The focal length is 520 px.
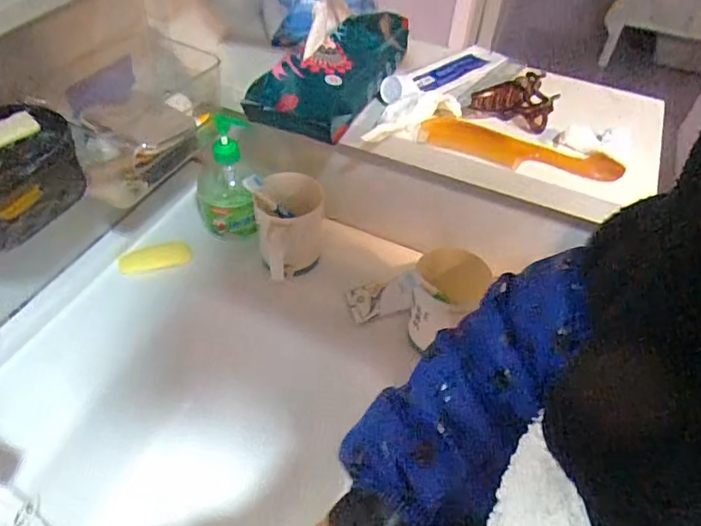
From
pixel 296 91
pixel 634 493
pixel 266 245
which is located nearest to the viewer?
pixel 634 493

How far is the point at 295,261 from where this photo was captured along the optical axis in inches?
24.84

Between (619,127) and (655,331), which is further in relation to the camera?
(619,127)

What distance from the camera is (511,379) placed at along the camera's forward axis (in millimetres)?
310

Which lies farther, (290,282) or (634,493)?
(290,282)

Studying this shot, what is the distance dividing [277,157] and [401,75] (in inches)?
7.65

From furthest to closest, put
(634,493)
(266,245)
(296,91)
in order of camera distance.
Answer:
(266,245)
(296,91)
(634,493)

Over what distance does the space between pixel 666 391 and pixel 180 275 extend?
0.54 m

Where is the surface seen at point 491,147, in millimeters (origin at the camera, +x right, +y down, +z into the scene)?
(151, -124, 561)

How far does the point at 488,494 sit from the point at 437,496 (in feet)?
0.09

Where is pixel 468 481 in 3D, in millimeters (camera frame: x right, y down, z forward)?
(66, 123, 295)

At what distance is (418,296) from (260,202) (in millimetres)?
219

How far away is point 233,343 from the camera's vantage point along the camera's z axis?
2.102 ft

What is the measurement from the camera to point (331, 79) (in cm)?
52.1

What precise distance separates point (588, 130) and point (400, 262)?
265 millimetres

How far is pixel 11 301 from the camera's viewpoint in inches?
21.84

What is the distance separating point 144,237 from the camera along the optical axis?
25.69 inches

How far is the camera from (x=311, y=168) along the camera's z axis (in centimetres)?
71.6

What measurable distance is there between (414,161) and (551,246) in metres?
0.18

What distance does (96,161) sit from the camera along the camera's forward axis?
19.39 inches

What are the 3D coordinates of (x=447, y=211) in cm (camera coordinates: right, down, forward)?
(11.6, -6.2, 62.7)

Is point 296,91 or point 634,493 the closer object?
point 634,493

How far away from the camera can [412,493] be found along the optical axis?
0.30m
